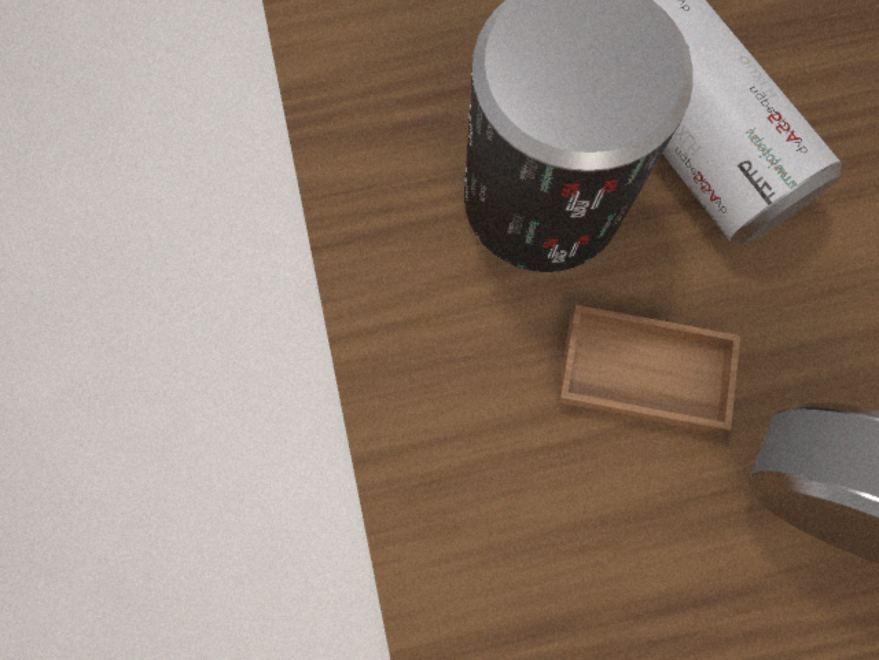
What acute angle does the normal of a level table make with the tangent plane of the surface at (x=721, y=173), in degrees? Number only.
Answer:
31
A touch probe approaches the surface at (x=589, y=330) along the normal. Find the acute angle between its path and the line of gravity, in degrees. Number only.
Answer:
0
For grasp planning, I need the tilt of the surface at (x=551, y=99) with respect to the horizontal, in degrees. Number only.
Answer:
0
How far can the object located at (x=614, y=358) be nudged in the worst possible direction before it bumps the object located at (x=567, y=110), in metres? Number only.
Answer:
0.019
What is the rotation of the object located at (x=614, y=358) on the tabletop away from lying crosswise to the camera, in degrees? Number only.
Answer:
11
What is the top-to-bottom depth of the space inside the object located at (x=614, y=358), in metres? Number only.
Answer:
0.010
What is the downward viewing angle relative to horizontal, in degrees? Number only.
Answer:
75
